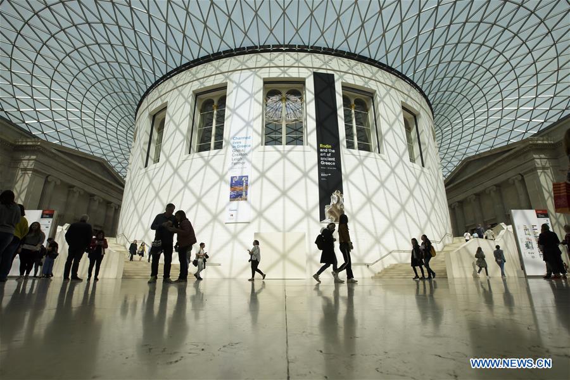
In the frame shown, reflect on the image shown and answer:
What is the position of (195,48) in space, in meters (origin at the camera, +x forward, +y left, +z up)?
(25.56, 7.78, 12.29)

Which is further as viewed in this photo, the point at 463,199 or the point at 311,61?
the point at 463,199

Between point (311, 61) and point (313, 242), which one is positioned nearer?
point (313, 242)

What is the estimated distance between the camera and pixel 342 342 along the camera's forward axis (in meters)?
1.62

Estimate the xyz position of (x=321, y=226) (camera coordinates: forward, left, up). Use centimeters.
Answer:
(1880, -232, -232)

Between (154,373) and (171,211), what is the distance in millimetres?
7406

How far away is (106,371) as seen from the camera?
3.67 feet

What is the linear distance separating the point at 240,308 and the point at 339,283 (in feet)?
19.6

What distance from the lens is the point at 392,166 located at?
22219mm

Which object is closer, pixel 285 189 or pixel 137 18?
pixel 285 189

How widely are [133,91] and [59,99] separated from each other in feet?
31.4

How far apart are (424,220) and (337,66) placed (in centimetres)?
1402

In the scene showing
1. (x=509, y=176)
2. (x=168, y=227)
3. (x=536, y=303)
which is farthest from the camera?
(x=509, y=176)

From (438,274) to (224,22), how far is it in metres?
23.9

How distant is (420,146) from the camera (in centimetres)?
2586

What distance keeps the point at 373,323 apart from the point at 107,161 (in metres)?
53.9

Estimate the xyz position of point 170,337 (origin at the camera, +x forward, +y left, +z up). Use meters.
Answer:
(1.75, 0.68, -0.87)

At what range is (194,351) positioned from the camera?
4.75 feet

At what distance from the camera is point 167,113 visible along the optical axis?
82.5 feet

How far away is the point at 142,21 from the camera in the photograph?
943 inches

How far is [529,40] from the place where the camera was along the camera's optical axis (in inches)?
1045

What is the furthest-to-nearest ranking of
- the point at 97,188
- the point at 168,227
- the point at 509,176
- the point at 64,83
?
the point at 97,188 → the point at 509,176 → the point at 64,83 → the point at 168,227

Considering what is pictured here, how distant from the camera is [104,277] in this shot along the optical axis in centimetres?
1438
